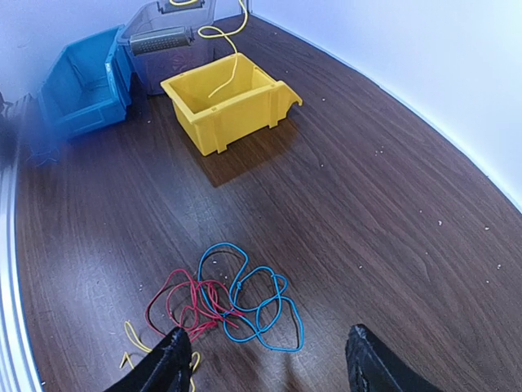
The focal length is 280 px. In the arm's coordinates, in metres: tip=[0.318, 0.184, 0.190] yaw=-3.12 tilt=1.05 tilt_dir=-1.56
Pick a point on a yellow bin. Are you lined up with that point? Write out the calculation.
Yellow bin: at (254, 101)
Where the gripper would land if it went straight down: (268, 361)
Error right in the picture ≈ -0.013 m
Error up in the picture ≈ 0.302 m
Picture right, in the arm's axes = (cos(yaw), sin(yaw)) = (cos(-3.12), sin(-3.12)) = (-1.000, -0.022)
Picture up, in the arm's axes = (-sin(yaw), cos(yaw)) = (0.022, -1.000)
Move = error right × picture right + error up × picture up = -0.013 × (-1.000, -0.022) + 0.302 × (0.022, -1.000) = (0.020, -0.302) m
Target = tip + move = (0.318, 0.184) + (0.020, -0.302) = (0.338, -0.118) m
Length of the move = √(0.020² + (-0.302)²) = 0.303 m
Lined up (within 0.02 m)? 0.303 ≥ 0.02, so no
